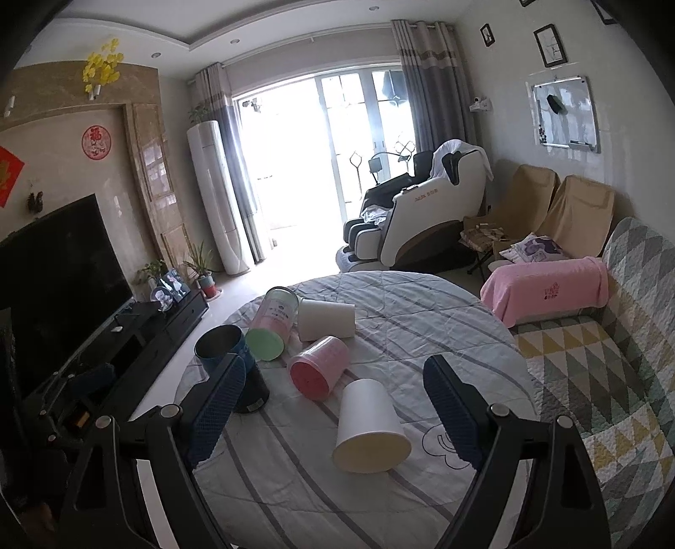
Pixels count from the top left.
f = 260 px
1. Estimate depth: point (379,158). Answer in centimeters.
Approximately 205.6 cm.
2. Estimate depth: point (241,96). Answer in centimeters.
Approximately 218.9 cm.
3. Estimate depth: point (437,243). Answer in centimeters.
Approximately 175.9 cm.
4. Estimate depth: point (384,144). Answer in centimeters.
Approximately 242.0 cm.
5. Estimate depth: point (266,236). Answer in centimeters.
Approximately 296.6 cm.
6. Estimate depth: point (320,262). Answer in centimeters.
Approximately 252.2 cm.
